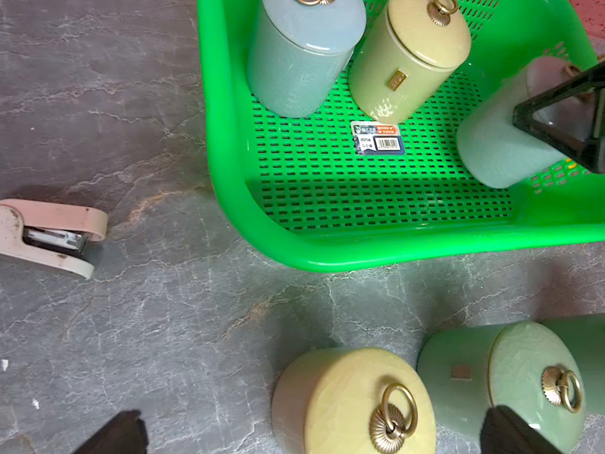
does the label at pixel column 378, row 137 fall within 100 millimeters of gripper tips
no

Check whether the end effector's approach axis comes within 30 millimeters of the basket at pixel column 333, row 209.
no

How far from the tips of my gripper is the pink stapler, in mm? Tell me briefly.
About 214 millimeters.

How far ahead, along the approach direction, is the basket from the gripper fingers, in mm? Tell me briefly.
Close to 223 millimeters.

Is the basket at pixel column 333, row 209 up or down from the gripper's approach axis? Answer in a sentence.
Shift down.

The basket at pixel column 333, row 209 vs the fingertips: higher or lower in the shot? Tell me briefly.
The basket at pixel column 333, row 209 is higher in the shot.

